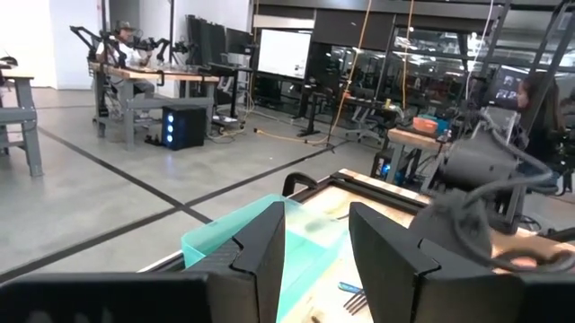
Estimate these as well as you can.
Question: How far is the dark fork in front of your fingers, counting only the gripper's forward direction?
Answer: 25.5cm

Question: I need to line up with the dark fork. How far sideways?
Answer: 9.2cm right

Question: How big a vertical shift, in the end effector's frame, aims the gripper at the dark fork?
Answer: 30.5cm down

